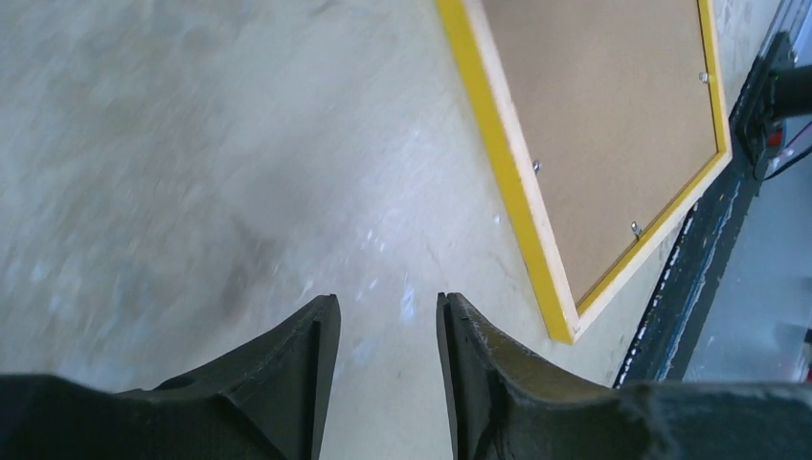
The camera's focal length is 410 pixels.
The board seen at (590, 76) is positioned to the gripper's right.
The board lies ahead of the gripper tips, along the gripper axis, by 220 mm.
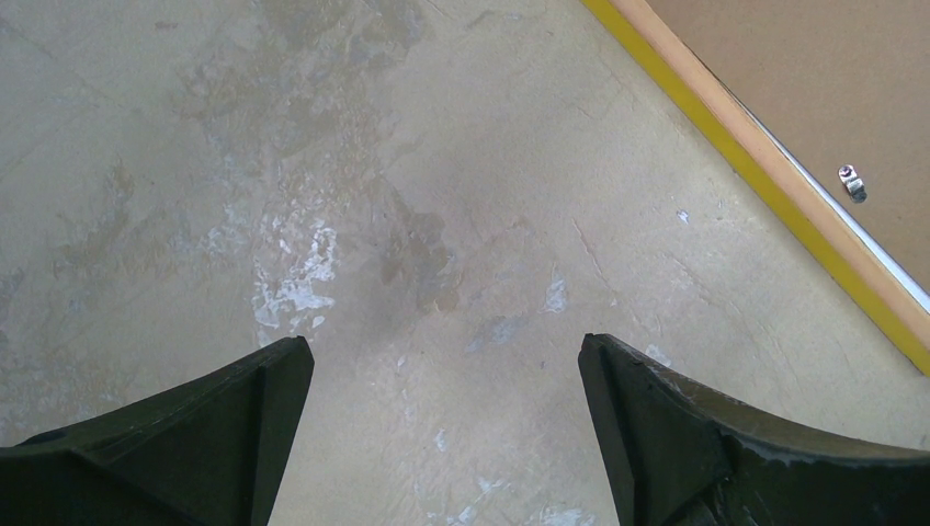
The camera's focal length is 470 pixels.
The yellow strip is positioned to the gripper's right.
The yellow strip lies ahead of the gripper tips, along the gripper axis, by 85 mm.
